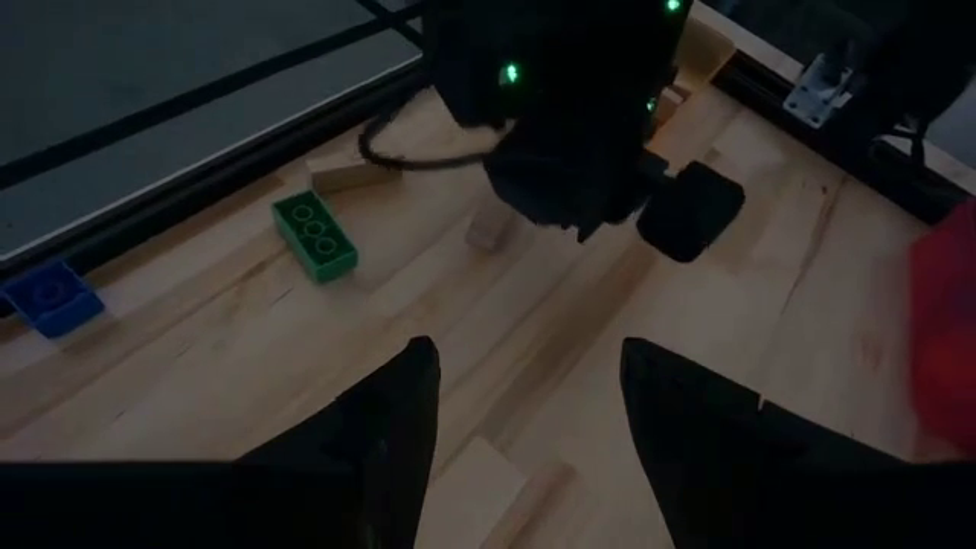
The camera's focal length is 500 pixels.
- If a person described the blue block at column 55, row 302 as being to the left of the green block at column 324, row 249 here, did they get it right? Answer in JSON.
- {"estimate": "yes"}
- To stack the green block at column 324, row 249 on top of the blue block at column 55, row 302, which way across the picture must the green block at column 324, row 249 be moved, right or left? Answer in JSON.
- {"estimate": "left"}
